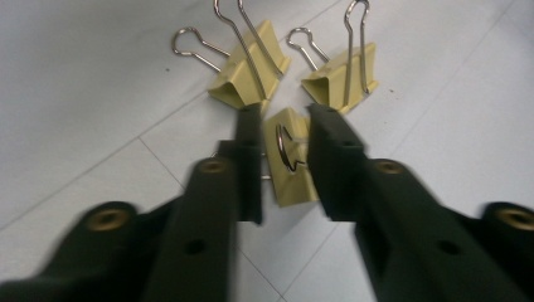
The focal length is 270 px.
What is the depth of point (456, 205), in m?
0.17
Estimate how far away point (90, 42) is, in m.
0.12
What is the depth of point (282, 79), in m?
0.15
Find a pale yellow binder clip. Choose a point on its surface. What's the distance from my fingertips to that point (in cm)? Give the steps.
Where the fingertips would meet: pixel (279, 139), depth ≈ 10.8 cm
Pale yellow binder clip: pixel (286, 128), depth ≈ 11.1 cm
Ahead = object depth - fingertip depth = 11.1 - 10.8 = 0.3 cm
Right of the fingertips ≈ 0.3 cm
Down from the fingertips ≈ -0.4 cm
Straight-line distance = √(ahead² + right² + down²) = √(0.3² + 0.3² + (-0.4)²) = 0.6 cm
